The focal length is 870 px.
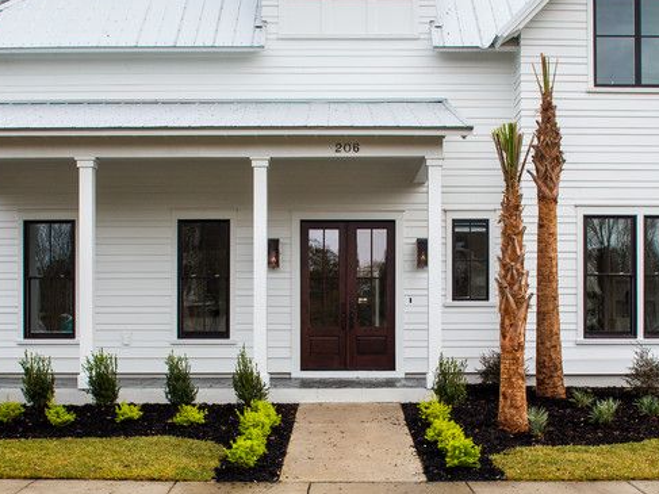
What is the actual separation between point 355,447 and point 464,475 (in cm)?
163

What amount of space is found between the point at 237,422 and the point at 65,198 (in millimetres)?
5517

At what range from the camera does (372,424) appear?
38.1ft

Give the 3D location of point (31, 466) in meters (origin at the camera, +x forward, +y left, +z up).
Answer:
(9.51, 3.14, -2.30)

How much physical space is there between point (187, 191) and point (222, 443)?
17.5 feet

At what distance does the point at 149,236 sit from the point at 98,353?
262 cm

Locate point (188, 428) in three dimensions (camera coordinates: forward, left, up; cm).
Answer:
(1139, 179, -229)

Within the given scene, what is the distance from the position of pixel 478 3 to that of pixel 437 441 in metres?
8.48

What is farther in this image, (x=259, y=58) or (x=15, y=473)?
(x=259, y=58)

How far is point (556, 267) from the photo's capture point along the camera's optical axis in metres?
12.9

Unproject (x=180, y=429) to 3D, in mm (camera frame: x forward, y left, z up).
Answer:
(11329, 1882, -2295)

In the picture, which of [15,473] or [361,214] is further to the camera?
[361,214]

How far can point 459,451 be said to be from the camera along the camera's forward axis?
366 inches

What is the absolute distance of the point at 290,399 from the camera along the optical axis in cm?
1305

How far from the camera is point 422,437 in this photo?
10.8m

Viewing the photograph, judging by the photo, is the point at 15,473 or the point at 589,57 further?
the point at 589,57

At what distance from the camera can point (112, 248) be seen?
14828mm

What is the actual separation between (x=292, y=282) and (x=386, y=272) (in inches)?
61.7

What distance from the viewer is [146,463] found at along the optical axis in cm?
964

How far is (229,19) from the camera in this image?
15.1 metres

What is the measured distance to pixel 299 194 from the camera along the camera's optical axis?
1465 cm
